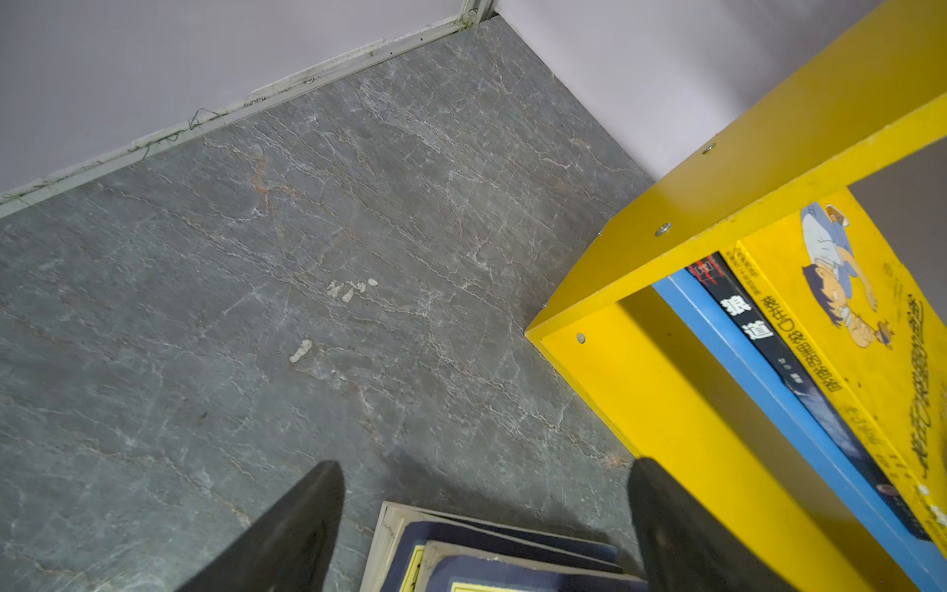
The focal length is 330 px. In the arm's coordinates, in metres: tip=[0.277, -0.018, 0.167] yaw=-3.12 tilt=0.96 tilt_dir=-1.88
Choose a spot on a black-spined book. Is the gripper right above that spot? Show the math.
Black-spined book: pixel (738, 317)
Spot straight below the gripper: (375, 466)
Offset right in the picture ≈ 0.166 m
Offset up in the picture ≈ 0.072 m
Picture right, in the arm's axes = (cos(yaw), sin(yaw)) = (cos(-3.12), sin(-3.12)) = (-1.000, -0.022)
Picture up, in the arm's axes = (-sin(yaw), cos(yaw)) = (0.022, -1.000)
Move = offset right * picture right + offset up * picture up = 0.166 * (-1.000, -0.022) + 0.072 * (0.022, -1.000) = (-0.164, -0.076) m
Goal = tip + move = (0.277, -0.018) + (-0.164, -0.076) = (0.113, -0.094) m
Distance to move = sqrt((-0.164)^2 + (-0.076)^2) = 0.181 m
Lined up (within 0.02 m)? 0.181 >= 0.02, so no
